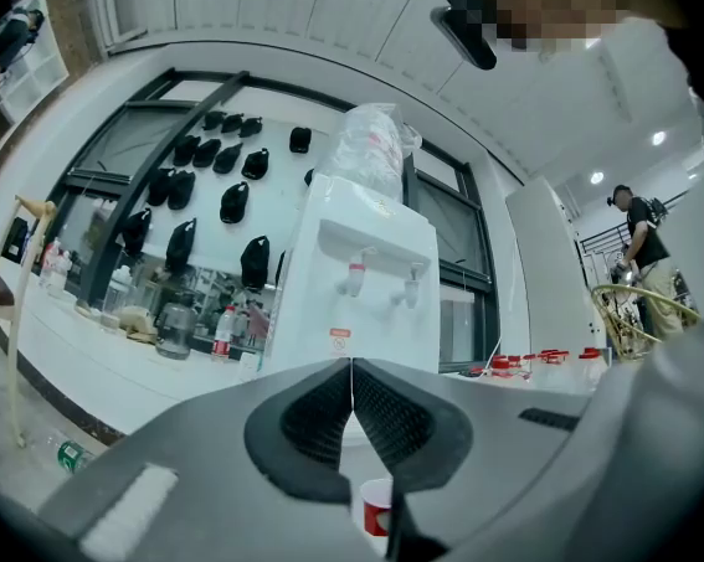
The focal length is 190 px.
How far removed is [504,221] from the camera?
1.371 m

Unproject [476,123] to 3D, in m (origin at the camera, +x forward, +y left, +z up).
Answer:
(1.531, -1.480, 1.815)

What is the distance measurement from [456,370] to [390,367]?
133.4 cm

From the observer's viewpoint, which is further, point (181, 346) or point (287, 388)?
point (181, 346)

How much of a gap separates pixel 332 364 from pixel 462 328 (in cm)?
159.0

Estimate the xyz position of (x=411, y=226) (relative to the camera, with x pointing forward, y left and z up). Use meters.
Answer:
(0.362, -0.122, 0.110)

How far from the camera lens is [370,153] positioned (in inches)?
16.62

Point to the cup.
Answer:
(378,511)

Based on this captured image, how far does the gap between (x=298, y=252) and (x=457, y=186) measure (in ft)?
7.221

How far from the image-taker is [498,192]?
4.738 feet

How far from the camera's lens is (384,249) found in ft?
1.103

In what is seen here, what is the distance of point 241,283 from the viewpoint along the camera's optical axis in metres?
0.821

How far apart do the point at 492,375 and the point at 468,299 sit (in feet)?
3.404

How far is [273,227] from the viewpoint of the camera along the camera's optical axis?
925mm

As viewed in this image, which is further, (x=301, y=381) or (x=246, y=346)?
(x=246, y=346)

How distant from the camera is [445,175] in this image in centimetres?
172.8

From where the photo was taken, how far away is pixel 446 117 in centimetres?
140.9

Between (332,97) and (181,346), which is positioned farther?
(332,97)
